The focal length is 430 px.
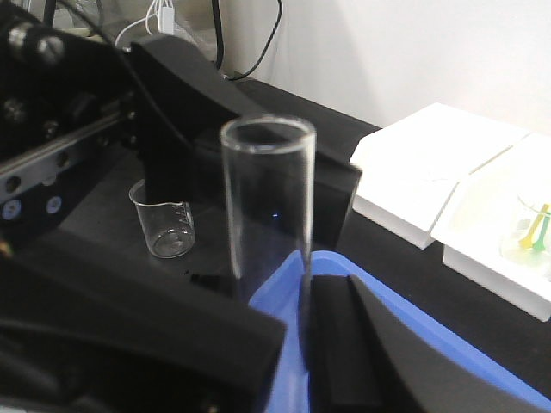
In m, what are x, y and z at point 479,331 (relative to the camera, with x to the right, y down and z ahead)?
(0.228, 0.149, 0.476)

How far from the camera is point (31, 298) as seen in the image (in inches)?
2.41

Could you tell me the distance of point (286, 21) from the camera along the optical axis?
103.0 cm

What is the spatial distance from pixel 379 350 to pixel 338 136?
0.83m

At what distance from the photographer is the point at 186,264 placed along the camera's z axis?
1.920 feet

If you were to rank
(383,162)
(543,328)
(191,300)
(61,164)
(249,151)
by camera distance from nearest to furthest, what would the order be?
(191,300), (249,151), (61,164), (543,328), (383,162)

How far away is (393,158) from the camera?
67.8 centimetres

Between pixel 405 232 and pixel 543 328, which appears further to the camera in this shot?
pixel 405 232

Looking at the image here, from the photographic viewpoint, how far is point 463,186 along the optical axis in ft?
1.71

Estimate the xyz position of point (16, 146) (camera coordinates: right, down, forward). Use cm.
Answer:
(-7.8, -1.5, 13.0)

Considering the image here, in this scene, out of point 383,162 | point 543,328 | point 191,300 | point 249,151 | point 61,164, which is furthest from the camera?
point 383,162

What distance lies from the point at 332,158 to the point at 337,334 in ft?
0.16

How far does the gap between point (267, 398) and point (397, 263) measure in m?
0.53

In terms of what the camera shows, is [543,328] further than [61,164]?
Yes

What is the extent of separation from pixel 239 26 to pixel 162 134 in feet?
3.65

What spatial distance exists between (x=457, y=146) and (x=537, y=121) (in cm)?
11.9

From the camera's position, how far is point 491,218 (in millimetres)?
610

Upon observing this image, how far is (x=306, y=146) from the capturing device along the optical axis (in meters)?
0.09

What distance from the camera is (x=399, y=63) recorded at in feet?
2.70

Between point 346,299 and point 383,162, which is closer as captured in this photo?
point 346,299

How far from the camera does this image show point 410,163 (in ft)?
2.33

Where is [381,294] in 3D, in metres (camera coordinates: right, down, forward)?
(0.121, 0.110, 0.479)
